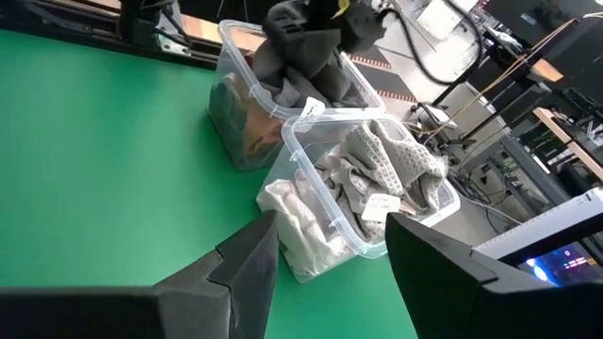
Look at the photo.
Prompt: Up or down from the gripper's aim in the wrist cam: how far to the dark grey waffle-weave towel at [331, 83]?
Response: up 23 millimeters

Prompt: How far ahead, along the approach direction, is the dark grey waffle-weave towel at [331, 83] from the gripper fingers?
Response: 286 millimeters

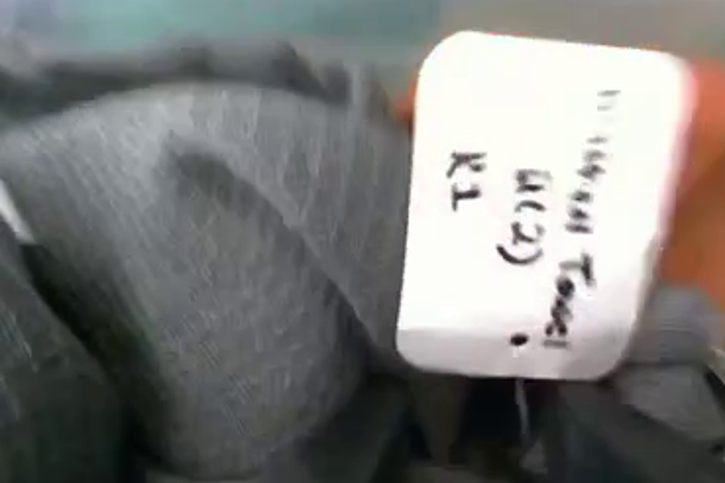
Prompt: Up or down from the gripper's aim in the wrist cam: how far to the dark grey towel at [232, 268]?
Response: up 26 millimeters

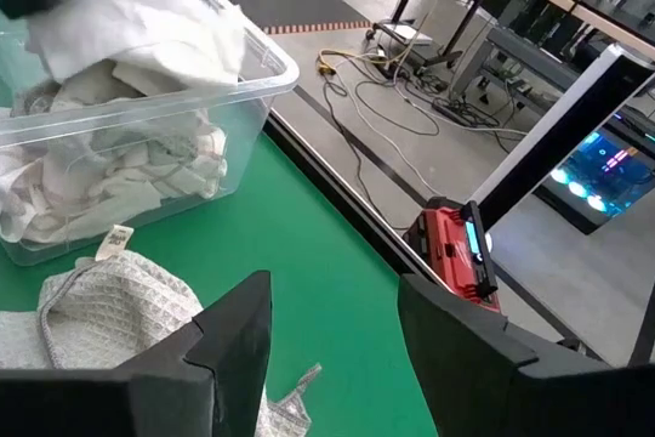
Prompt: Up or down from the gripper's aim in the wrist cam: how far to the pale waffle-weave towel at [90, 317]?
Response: down 92 millimeters

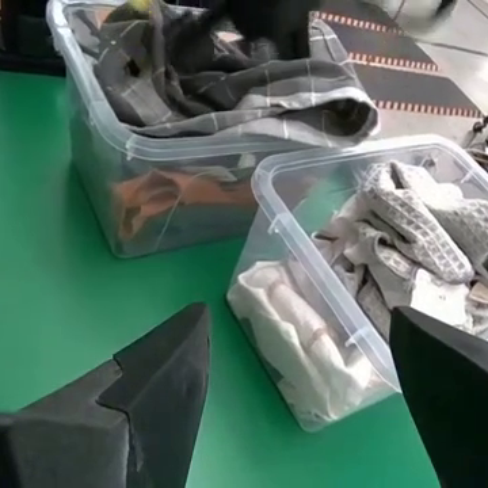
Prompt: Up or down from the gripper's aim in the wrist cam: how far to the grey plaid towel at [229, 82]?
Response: up 53 millimeters

